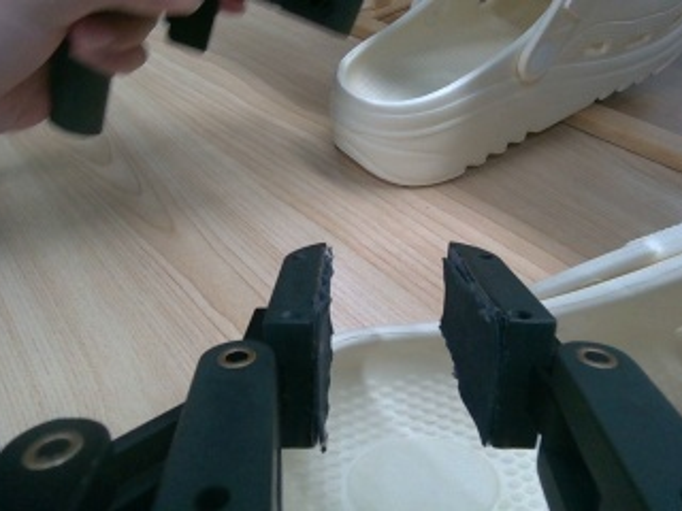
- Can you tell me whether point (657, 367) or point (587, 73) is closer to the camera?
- point (657, 367)
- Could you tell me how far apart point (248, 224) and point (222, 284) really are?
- 4.0 cm
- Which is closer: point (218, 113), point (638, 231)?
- point (638, 231)
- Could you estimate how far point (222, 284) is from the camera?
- 21.4 cm
